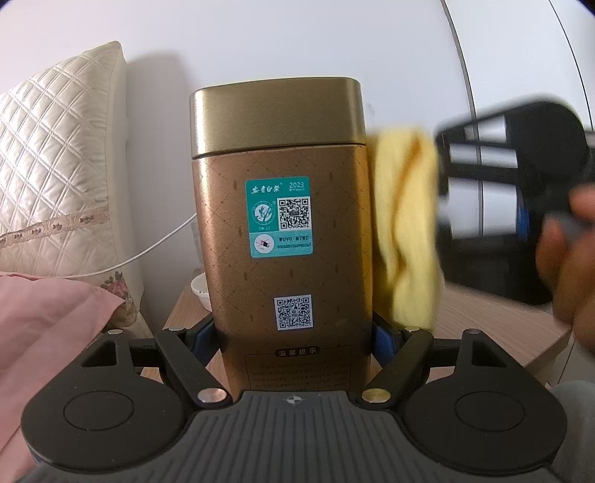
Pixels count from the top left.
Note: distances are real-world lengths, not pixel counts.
(1) Find the distance between the spot at column 318, row 398 and the spot at column 272, row 217. A rough figure will do.
Solution: 0.06 metres.
(2) Which one is farther, camera-wise: the spot at column 384, row 302 or the spot at column 256, row 94?
Solution: The spot at column 384, row 302.
(3) What's the depth of the spot at column 304, row 286 in this frame? A rough figure will do.
Solution: 0.10 metres.
(4) More than 0.04 metres between the camera and the spot at column 208, row 101? Write 1 for yes and 0 for no.
Solution: 1
(5) What is the true 3D distance from the spot at column 228, row 278 to the spot at column 304, row 286? A rough figure will do.
Solution: 0.03 metres.
(6) The spot at column 228, row 278 or the spot at column 318, row 398: which one is farther away from the camera?
Solution: The spot at column 228, row 278.
(7) For this image, determine the depth of the spot at column 272, row 217. A rough figure will do.
Solution: 0.10 metres.
(8) how far is the spot at column 256, row 94 from the spot at column 384, row 302 in real life
A rough figure will do.
Solution: 0.10 metres.
